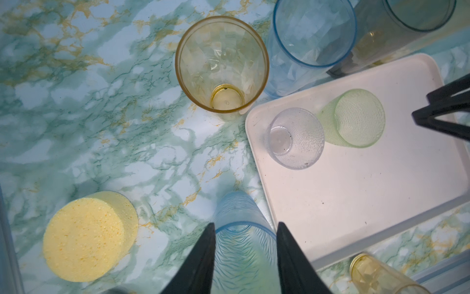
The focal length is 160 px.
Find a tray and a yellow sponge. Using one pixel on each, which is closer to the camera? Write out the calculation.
Tray: pixel (369, 192), depth ≈ 29.3 cm
Yellow sponge: pixel (90, 234), depth ≈ 22.2 cm
Compare the depths: 22.2 < 29.3
Answer: yellow sponge
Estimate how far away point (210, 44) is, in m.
0.169
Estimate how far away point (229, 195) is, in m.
0.257
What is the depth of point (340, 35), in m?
0.175
